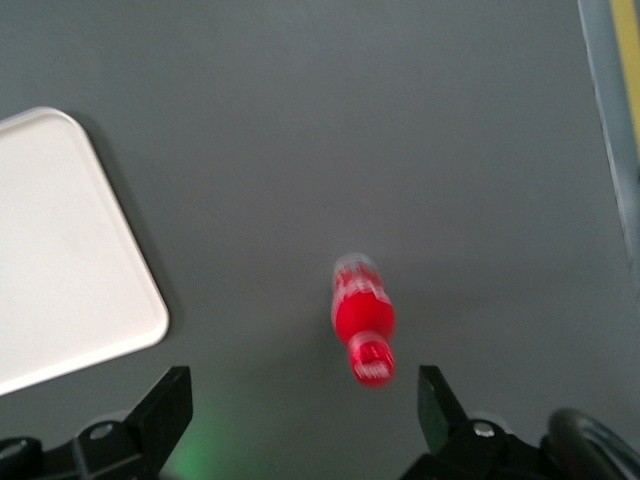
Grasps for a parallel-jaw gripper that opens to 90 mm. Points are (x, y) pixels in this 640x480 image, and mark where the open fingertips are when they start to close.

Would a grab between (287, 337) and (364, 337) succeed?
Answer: No

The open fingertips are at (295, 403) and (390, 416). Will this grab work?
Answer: No

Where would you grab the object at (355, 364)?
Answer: [[331, 350], [399, 331]]

